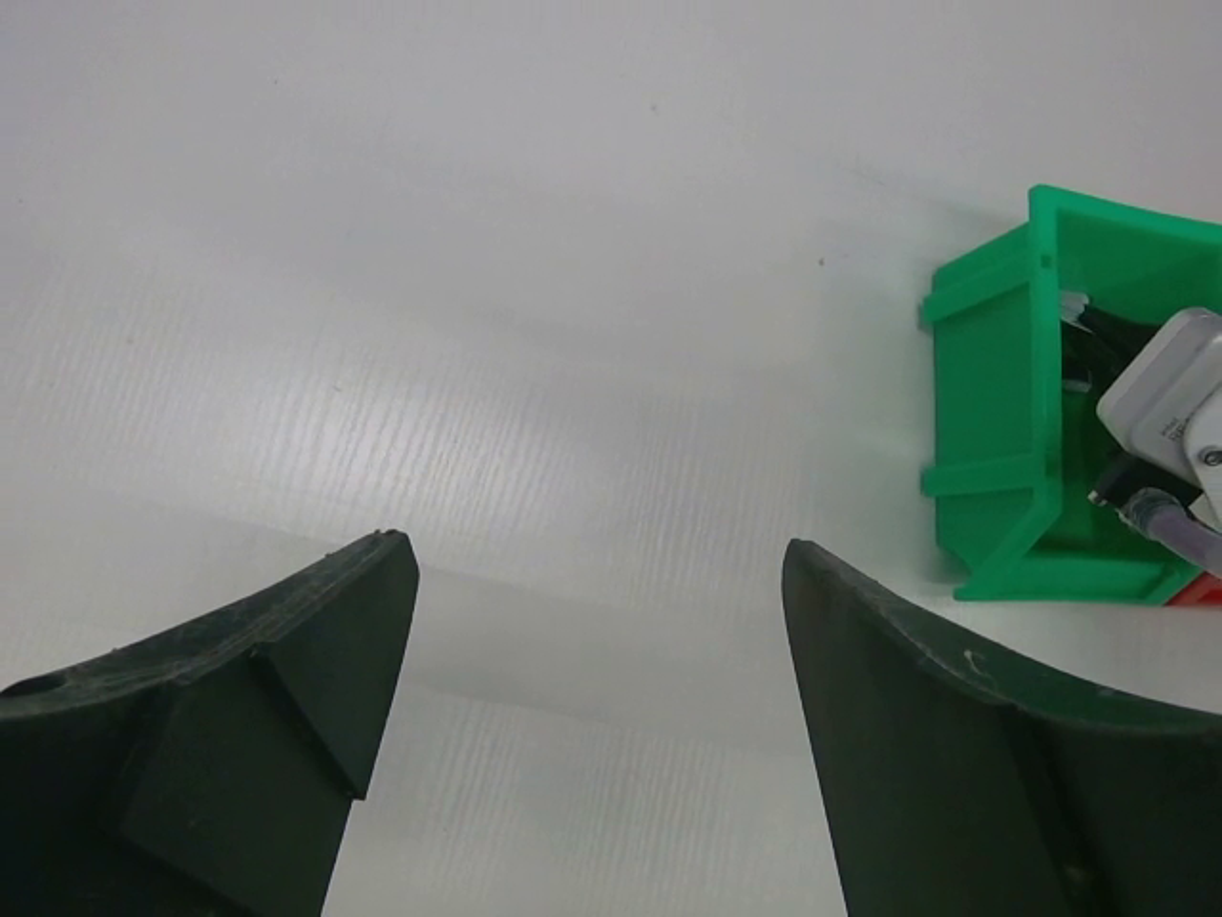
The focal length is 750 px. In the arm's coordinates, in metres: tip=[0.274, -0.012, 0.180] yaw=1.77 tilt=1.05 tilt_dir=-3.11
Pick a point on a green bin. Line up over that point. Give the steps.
Green bin: pixel (1024, 447)
Spot straight below the gripper: (498, 557)
Offset right in the picture ≈ 0.210 m
Offset up in the picture ≈ 0.047 m
Picture right, in the arm's axes = (cos(yaw), sin(yaw)) = (cos(1.77), sin(1.77)) = (-0.198, 0.980)
Picture up, in the arm's axes = (-sin(yaw), cos(yaw)) = (-0.980, -0.198)
Move = offset right × picture right + offset up × picture up = 0.210 × (-0.198, 0.980) + 0.047 × (-0.980, -0.198) = (-0.088, 0.196) m
Goal = tip + move = (0.274, -0.012) + (-0.088, 0.196) = (0.186, 0.184) m
Length of the move = √((-0.088)² + 0.196²) = 0.215 m
Lined up before moving (within 0.02 m)? 0.215 ≥ 0.02, so no
